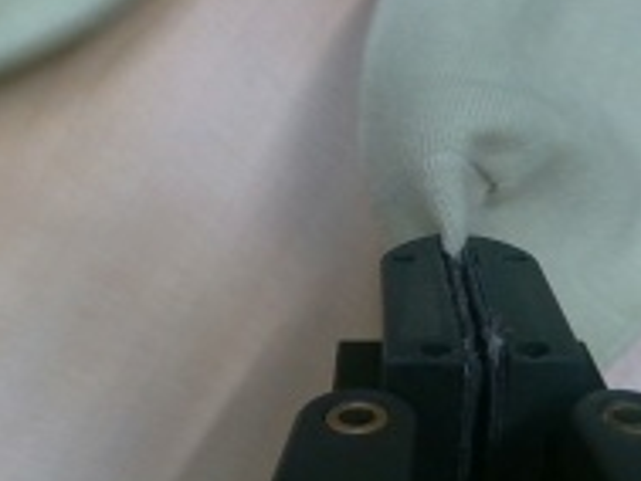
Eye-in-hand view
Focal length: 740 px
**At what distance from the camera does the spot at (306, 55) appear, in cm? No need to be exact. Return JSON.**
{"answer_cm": 16}

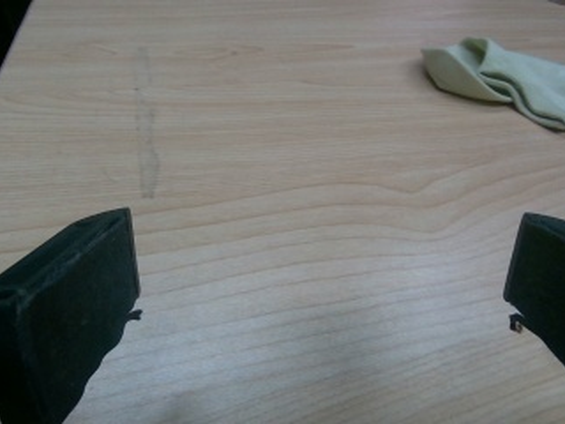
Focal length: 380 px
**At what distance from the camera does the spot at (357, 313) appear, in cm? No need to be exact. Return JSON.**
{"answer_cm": 14}

